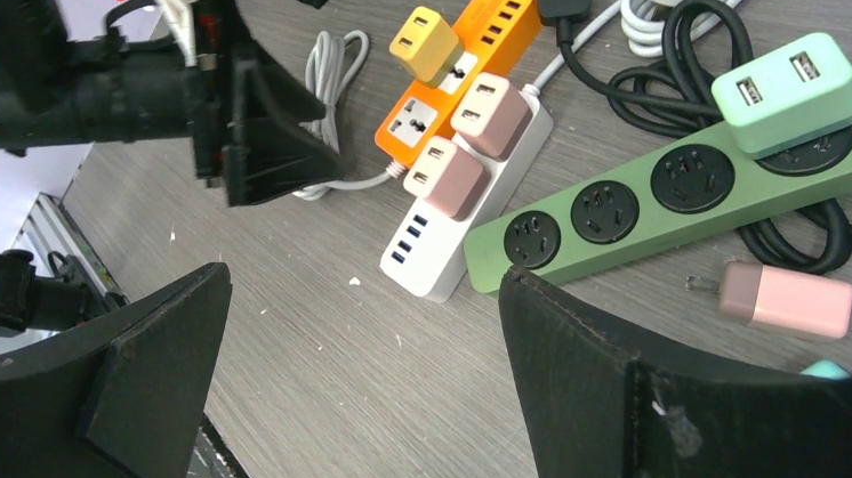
If the picture were rotated 90 degrees to the left, would the yellow plug at (425, 43) sit above or below the green strip? below
By the rule that equal-sized things look smaller with distance, which of two equal-sized objects at these positions would seem smallest, the yellow plug at (425, 43) or the mint plug at (789, 89)? the yellow plug
Without any mirroring error, which side of the gripper does the mint plug at (789, 89) show up on in the camera image, left or right? right
Which side of the yellow plug at (425, 43) needs a block so the mint plug at (789, 89) can't slide sideways into it, right or left, from the camera's view? right
Which side edge of the image does the loose pink plug at (789, 298) manage to be nearer to than the green strip, left or right? right
Where should a highlight box go to cover the loose pink plug at (789, 298), left or right? right
